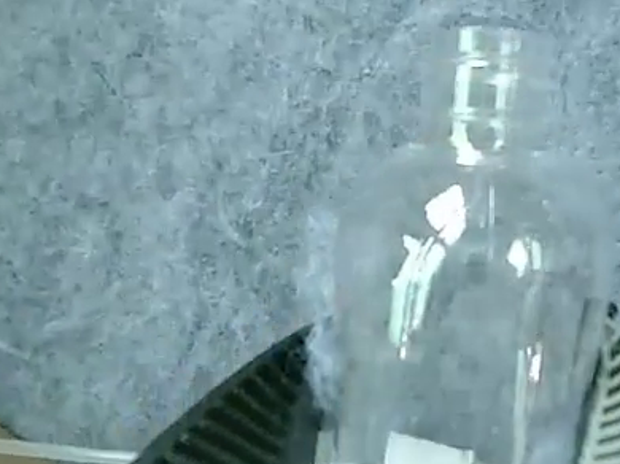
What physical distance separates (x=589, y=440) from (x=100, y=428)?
125mm

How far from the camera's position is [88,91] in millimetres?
180

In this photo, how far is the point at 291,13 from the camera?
16.7cm

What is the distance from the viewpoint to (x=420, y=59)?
0.525ft

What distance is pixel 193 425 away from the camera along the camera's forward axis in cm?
10.3

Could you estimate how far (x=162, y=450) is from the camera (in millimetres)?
97

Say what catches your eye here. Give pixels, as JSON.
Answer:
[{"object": "clear bottle", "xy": [469, 280]}]

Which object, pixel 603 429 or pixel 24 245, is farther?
pixel 24 245

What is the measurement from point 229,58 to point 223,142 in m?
0.020

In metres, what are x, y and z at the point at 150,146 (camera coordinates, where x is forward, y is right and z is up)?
(0.176, -0.038, 0.020)

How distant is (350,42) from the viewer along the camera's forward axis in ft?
0.538

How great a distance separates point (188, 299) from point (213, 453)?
0.078m

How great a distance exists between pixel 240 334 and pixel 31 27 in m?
0.091

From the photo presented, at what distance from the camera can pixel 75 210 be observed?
0.181m

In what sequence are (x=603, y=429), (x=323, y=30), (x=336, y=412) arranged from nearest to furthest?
(x=603, y=429)
(x=336, y=412)
(x=323, y=30)

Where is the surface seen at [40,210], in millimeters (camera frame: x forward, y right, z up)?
(183, -65, 5)

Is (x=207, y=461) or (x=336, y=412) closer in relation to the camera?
(x=207, y=461)

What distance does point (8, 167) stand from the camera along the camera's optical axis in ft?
0.606
